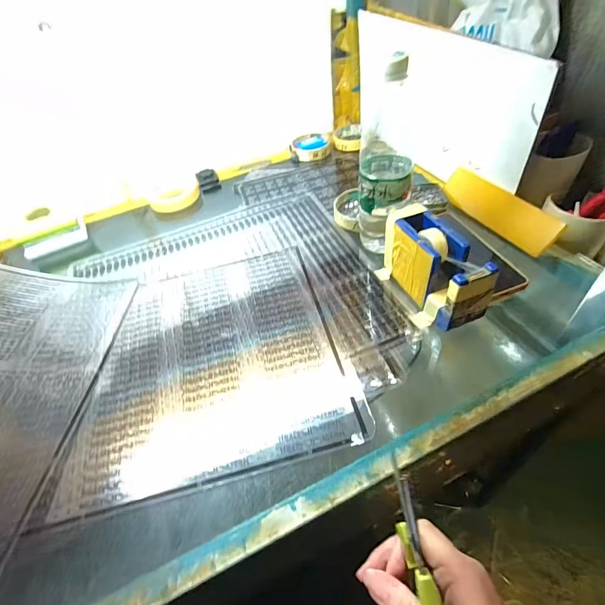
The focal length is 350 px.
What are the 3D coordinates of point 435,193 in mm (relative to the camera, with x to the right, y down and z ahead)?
(214, -175, 559)

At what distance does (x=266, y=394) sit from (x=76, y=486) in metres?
0.185

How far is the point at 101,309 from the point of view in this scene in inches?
18.51

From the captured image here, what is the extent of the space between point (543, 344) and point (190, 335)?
20.48 inches

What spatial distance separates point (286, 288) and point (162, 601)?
32.2 centimetres

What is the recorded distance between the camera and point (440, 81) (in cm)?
53.1

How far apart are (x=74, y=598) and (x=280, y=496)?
0.540ft

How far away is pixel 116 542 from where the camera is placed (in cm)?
27.9

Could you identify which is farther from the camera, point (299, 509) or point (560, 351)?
point (560, 351)

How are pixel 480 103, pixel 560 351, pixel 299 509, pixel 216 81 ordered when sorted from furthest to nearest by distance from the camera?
pixel 216 81 → pixel 480 103 → pixel 560 351 → pixel 299 509

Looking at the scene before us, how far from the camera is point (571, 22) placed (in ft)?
1.542

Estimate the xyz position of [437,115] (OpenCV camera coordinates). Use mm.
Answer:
(217, -301, 560)

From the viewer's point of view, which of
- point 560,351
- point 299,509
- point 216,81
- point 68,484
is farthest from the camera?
point 216,81

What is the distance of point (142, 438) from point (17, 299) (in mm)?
300

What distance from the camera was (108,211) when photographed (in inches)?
26.38

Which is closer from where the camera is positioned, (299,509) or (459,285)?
(299,509)

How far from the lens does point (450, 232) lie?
1.219 feet

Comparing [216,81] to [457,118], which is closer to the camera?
[457,118]

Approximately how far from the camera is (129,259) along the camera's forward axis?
1.792ft

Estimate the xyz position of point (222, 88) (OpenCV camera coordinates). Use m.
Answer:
(-0.195, -0.521, 0.849)

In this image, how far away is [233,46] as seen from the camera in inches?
32.64

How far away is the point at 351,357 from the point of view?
1.217 feet

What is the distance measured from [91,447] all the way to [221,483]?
13.8cm
